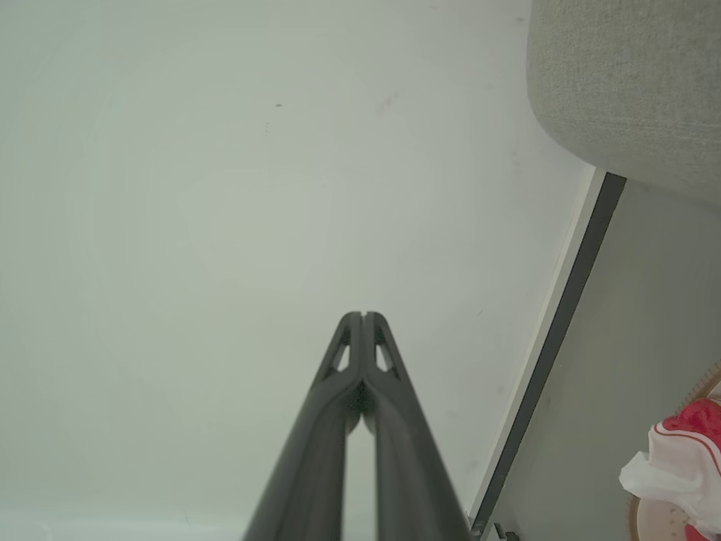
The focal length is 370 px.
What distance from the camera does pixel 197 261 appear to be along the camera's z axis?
65.9cm

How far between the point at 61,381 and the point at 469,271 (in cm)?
86.7

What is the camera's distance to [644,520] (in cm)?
37.4

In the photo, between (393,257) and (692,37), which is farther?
(393,257)

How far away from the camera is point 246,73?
551 mm

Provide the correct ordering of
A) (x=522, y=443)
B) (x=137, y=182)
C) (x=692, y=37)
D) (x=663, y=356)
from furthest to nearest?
(x=522, y=443) → (x=137, y=182) → (x=663, y=356) → (x=692, y=37)

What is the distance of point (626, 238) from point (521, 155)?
0.24 meters

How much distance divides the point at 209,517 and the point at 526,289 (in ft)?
3.30

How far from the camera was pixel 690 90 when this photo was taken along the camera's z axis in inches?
7.01

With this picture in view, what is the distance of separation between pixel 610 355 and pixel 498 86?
501 mm

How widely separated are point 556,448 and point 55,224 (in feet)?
3.46

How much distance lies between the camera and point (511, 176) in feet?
2.07

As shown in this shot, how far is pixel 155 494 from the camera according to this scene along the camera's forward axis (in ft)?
2.94

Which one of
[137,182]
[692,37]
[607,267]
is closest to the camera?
[692,37]

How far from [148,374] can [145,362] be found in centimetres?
3.1

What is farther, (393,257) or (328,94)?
(393,257)

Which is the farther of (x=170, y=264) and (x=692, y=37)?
(x=170, y=264)

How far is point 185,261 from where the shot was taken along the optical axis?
65.8 cm

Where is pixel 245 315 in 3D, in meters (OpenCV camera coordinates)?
(-0.221, 0.088, 0.708)

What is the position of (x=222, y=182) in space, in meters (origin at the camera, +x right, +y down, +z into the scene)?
(-0.224, -0.143, 0.610)

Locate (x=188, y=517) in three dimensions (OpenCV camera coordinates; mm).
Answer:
(-474, 674, 942)

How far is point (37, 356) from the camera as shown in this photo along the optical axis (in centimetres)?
71.4

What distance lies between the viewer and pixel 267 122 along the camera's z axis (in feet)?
1.90
